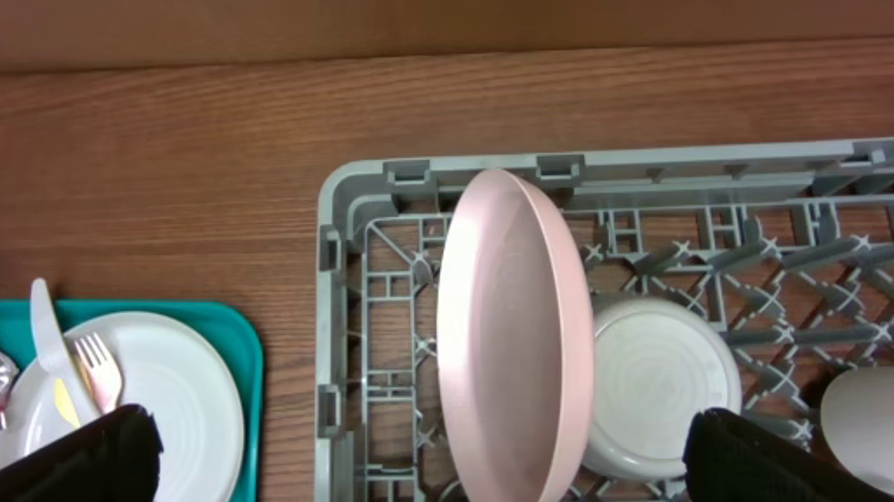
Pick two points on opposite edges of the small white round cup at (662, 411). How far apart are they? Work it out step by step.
Real size ≈ 9.4 cm
Edge pixels: (658, 476), (671, 302)
Size in the image = √((671 - 658)² + (476 - 302)²) = 174 px
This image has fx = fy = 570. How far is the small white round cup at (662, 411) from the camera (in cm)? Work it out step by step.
Distance = focal length × real size / size in the image = 570 × 9.4 / 174 = 30.8 cm
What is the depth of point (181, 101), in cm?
49.3
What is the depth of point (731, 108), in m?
0.45
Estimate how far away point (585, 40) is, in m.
0.46
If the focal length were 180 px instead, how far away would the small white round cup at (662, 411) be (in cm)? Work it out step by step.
Distance = focal length × real size / size in the image = 180 × 9.4 / 174 = 9.7 cm
